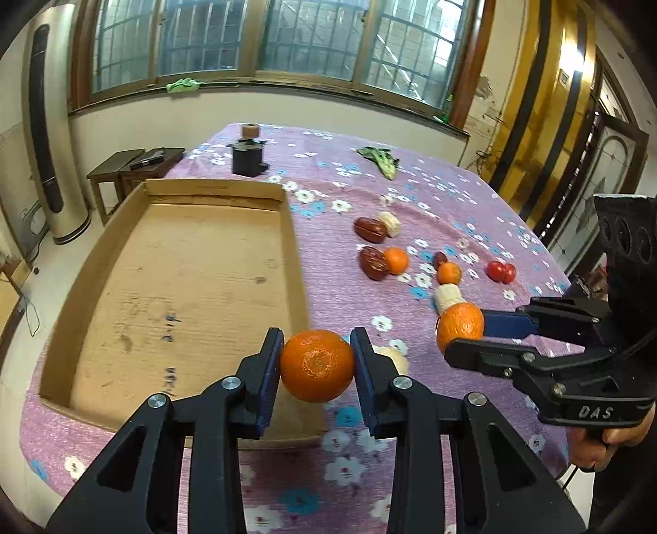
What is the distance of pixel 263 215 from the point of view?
0.329 metres

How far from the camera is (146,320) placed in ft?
0.591

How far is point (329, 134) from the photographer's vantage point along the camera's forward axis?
71.4cm

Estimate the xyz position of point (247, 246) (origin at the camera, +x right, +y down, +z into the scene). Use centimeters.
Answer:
(-7.7, -2.6, 27.7)

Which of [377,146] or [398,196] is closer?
[398,196]

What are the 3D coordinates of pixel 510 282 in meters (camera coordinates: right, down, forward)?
(0.313, 0.021, 0.320)

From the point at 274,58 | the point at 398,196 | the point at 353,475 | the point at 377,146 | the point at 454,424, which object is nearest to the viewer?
the point at 454,424

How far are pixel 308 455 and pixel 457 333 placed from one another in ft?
0.411

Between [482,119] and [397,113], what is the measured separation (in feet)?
2.007

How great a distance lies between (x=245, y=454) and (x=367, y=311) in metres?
0.172

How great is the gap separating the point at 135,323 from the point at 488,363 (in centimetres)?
25.3

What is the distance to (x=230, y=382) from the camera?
79 millimetres

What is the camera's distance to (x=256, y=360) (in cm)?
9.5

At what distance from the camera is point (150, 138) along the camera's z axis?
1.176 m

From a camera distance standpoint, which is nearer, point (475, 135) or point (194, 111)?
point (194, 111)

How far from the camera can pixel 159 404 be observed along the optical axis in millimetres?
63

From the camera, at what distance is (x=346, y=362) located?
0.334 ft

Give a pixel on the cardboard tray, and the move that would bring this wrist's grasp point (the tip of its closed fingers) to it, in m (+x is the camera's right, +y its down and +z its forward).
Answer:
(180, 286), offset (-0.128, -0.018, 0.084)
